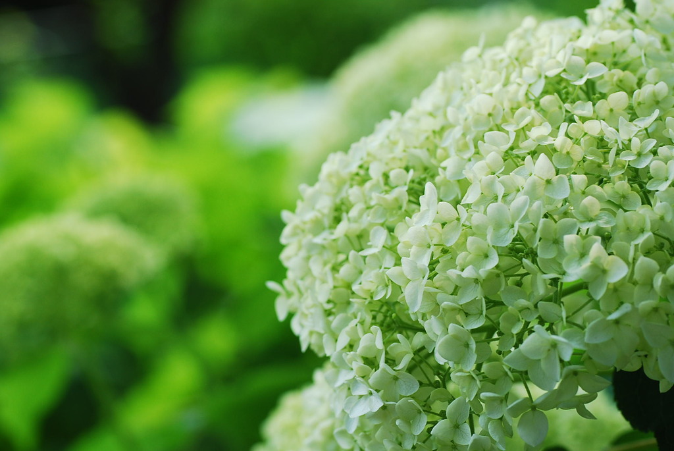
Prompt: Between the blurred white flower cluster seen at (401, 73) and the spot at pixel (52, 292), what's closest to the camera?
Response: The spot at pixel (52, 292)

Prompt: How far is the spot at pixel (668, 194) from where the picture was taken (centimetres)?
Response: 30.0 centimetres

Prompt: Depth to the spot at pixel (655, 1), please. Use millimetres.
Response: 335 millimetres

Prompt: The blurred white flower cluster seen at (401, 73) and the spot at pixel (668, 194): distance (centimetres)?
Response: 27.0 centimetres

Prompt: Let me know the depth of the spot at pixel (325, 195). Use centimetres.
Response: 33.8 centimetres

